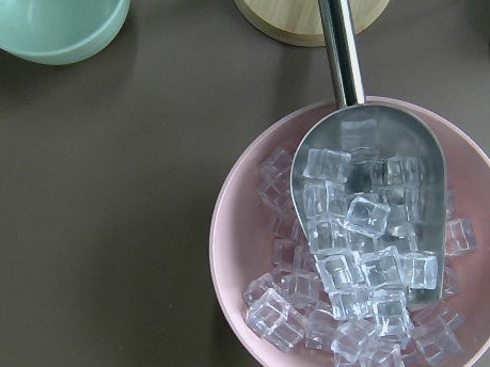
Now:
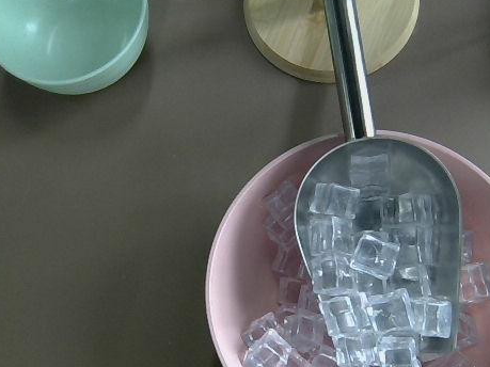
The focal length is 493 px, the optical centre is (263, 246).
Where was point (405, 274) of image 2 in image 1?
[394, 232]
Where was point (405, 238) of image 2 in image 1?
[393, 199]
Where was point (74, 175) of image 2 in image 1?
[64, 146]
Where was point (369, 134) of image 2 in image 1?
[360, 101]
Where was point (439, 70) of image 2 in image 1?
[419, 32]
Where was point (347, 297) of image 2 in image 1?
[342, 255]
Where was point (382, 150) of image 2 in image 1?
[371, 116]
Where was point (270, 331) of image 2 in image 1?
[270, 290]
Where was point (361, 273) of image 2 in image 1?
[354, 233]
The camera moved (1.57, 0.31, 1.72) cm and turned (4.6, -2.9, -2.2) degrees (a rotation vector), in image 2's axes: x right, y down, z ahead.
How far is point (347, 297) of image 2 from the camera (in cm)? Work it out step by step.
In image 1: (342, 255)
Lens distortion: small
Without the rotation = (342, 255) rotated by (-4.6, 2.9, 2.2) degrees = (367, 299)
Disparity in x = 367 - 347 = 20 px
Pixels from centre = 367 - 263 = 104 px
Depth = (focal length * move right - pixels from centre * move ahead) / disparity = (493 * 1.57 - 104 * 1.72) / 20 = (774.01 - 178.88) / 20 = 595.13 / 20 = 29.8 cm
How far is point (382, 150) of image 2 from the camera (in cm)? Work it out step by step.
In image 1: (371, 116)
Lens distortion: small
Without the rotation = (371, 116) rotated by (-4.6, 2.9, 2.2) degrees = (400, 161)
Disparity in x = 400 - 382 = 18 px
Pixels from centre = 400 - 263 = 137 px
Depth = (focal length * move right - pixels from centre * move ahead) / disparity = (493 * 1.57 - 137 * 1.72) / 18 = (774.01 - 235.64) / 18 = 538.37 / 18 = 29.9 cm
